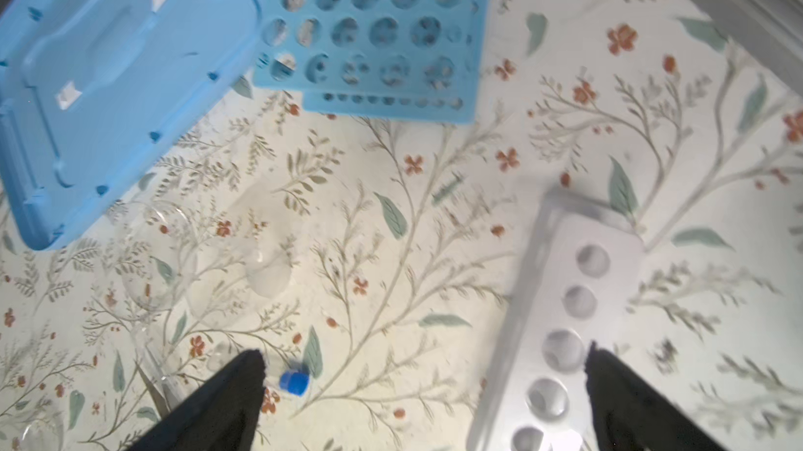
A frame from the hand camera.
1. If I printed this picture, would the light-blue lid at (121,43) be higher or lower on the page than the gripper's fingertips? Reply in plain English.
In the picture, the light-blue lid at (121,43) appears higher than the gripper's fingertips.
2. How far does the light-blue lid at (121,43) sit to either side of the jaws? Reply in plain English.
Around 282 mm left.
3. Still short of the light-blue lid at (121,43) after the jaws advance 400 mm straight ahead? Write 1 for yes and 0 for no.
0
